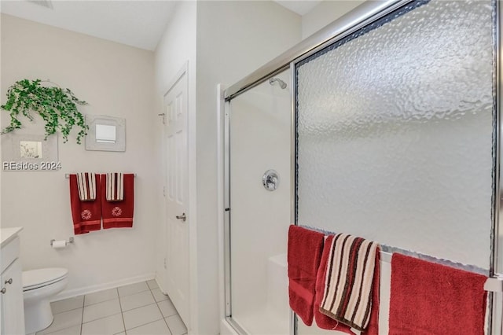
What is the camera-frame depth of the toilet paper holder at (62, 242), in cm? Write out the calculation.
Edges: (49, 244), (73, 241)
True span parallel to the image plane ≈ 23.4 cm
Span in the image = √((73 - 49)² + (244 - 241)²) = 24 px
Focal length ≈ 240 px
Depth = focal length · true span / span in the image = 240 · 23.4 / 24 = 234.0 cm
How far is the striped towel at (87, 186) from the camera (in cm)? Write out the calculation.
Edges: (86, 172), (86, 201)
True span parallel to the image plane ≈ 28.5 cm
Span in the image = 201 - 172 = 29 px
Depth = focal length · true span / span in the image = 240 · 28.5 / 29 = 235.9 cm
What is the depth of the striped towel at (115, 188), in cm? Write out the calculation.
Edges: (114, 172), (114, 201)
True span parallel to the image plane ≈ 30.0 cm
Span in the image = 201 - 172 = 29 px
Depth = focal length · true span / span in the image = 240 · 30.0 / 29 = 248.3 cm
